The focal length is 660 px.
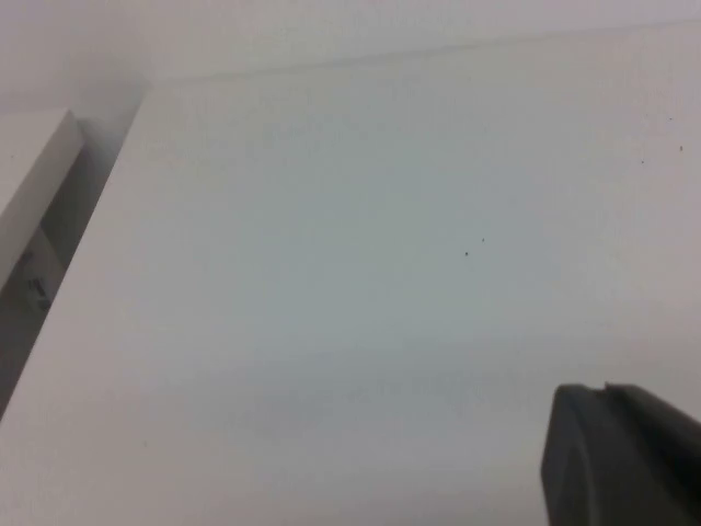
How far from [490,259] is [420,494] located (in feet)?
0.460

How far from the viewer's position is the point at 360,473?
26.3 cm

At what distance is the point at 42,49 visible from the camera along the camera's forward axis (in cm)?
55.6

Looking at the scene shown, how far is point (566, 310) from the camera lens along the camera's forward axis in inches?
12.35

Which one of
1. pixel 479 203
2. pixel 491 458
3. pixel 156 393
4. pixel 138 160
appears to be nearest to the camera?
pixel 491 458

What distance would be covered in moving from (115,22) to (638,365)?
1.538 ft

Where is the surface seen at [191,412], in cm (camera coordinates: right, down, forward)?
(-7.2, 6.4, 29.8)

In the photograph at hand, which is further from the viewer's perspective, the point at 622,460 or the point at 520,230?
the point at 520,230

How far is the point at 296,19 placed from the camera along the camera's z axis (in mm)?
540

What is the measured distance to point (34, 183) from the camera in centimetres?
48.8

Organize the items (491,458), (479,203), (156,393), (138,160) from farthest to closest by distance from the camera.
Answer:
(138,160) → (479,203) → (156,393) → (491,458)

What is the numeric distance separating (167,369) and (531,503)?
17.6 cm

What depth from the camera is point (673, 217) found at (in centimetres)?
35.3

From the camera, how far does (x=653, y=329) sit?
0.298 metres

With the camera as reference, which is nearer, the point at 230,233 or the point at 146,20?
the point at 230,233

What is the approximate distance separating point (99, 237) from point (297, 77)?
22.3cm

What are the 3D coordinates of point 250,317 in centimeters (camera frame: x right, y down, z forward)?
(-5.3, 2.4, 34.1)

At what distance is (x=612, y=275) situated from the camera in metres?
0.328

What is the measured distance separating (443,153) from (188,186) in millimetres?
170

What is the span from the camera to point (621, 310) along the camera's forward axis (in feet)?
1.013

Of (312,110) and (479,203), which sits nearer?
(479,203)

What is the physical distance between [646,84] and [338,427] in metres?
0.332

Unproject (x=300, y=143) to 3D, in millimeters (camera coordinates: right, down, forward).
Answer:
(-37, -89, 470)
